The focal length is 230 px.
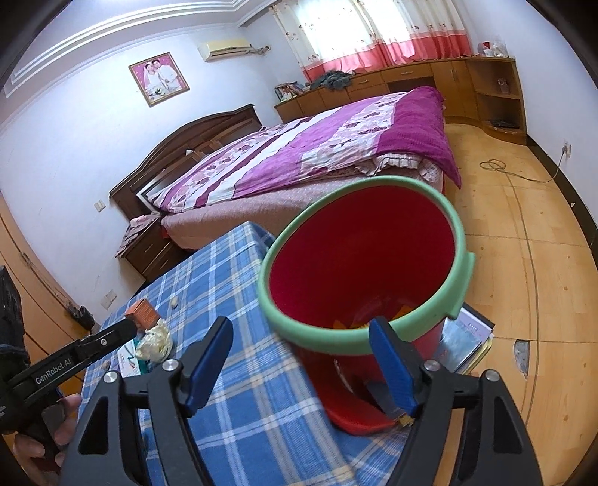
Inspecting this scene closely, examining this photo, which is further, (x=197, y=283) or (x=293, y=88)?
(x=293, y=88)

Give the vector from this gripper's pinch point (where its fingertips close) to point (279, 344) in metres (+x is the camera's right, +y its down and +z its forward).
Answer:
(-0.022, 0.049, 0.092)

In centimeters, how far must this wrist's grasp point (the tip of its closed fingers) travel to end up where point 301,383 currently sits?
8.9

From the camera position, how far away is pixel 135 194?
1.64m

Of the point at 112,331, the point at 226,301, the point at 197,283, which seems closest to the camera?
the point at 112,331

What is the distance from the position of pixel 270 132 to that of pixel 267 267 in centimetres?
236.6

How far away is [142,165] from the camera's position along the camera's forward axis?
1.64 metres

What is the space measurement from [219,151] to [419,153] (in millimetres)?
2112

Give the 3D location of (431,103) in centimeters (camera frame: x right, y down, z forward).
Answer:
(79.1, -94.1, 97.1)

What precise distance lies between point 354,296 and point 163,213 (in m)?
1.83

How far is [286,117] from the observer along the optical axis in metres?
2.98

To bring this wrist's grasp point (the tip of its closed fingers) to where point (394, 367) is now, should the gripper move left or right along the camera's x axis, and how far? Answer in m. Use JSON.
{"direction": "right", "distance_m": 0.036}

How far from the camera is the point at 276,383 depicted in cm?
19.0

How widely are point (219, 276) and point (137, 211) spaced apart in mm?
1935

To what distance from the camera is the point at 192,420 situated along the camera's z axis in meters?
0.18

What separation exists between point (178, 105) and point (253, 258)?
2.55 metres

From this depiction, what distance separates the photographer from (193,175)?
5.825ft

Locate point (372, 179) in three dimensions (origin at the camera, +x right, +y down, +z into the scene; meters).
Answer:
(0.103, -0.114, 0.301)

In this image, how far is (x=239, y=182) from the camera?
1026 millimetres

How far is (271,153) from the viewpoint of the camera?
51.68 inches

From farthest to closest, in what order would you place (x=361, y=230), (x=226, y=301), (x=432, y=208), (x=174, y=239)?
(x=174, y=239) > (x=361, y=230) > (x=226, y=301) > (x=432, y=208)

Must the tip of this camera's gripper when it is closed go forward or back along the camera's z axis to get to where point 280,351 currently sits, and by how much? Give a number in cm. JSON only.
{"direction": "forward", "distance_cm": 8.6}

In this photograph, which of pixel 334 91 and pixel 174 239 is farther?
pixel 334 91

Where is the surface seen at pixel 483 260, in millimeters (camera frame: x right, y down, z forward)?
(741, 1, 712)

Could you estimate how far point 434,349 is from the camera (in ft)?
0.97

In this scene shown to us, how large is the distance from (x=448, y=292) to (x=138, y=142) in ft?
8.15

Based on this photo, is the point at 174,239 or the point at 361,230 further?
the point at 174,239
